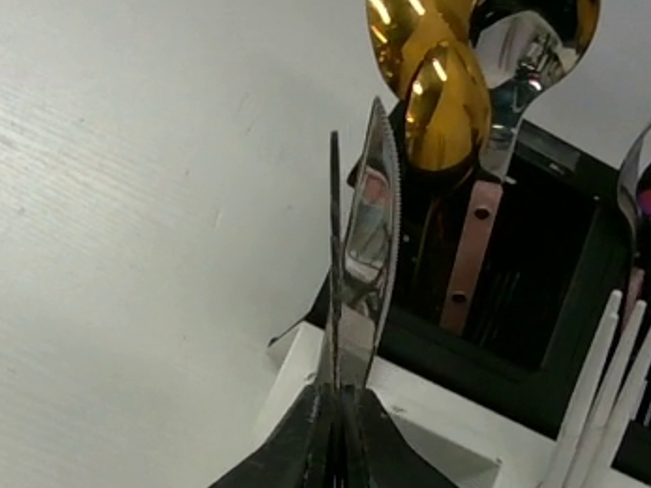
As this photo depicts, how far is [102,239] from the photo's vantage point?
1.235ft

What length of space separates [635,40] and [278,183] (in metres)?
0.249

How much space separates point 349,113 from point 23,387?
22.3 centimetres

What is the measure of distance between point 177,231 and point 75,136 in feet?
0.234

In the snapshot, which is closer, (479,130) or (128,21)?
(479,130)

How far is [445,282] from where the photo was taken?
31.4 cm

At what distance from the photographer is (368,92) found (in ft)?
1.393

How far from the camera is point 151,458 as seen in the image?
35.7cm

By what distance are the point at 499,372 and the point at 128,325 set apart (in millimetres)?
193

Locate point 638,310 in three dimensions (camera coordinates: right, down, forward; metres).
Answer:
(0.116, 0.025, 0.271)

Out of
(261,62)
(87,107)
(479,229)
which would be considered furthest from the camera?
(261,62)

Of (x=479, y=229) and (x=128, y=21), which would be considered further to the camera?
(x=128, y=21)

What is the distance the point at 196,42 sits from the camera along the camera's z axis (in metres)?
0.411

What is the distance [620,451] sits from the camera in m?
0.267

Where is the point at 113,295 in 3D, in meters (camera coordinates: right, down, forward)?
(-0.106, 0.026, 0.371)

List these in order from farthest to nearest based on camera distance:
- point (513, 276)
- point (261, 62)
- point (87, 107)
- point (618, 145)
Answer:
point (618, 145) → point (261, 62) → point (87, 107) → point (513, 276)

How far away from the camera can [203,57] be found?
410 mm

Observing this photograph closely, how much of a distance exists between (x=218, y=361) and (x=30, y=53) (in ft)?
0.612

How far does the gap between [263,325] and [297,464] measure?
0.288m

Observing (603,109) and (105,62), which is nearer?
(105,62)

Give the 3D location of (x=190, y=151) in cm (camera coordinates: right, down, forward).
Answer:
(-7.1, -4.9, 39.6)

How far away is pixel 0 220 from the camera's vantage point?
1.210ft

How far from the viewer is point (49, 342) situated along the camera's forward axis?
360mm
